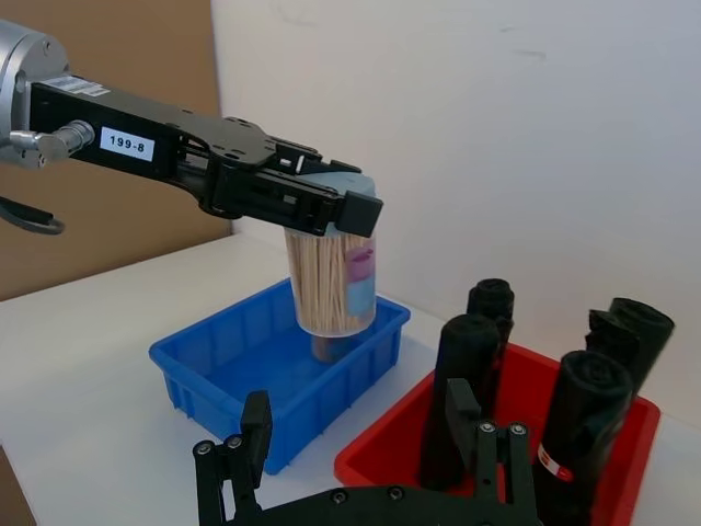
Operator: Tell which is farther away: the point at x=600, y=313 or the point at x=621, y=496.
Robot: The point at x=600, y=313 sits farther back.
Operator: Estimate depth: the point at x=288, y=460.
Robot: 0.398 m, roughly.
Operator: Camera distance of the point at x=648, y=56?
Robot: Depth: 0.378 m.
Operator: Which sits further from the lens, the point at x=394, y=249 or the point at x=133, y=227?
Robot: I'd go with the point at x=133, y=227.
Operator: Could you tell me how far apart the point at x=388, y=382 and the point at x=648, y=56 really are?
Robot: About 0.410 m, straight-line.
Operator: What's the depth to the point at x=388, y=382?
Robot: It's 0.504 m away.
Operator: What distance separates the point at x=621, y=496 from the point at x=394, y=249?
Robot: roughly 0.425 m
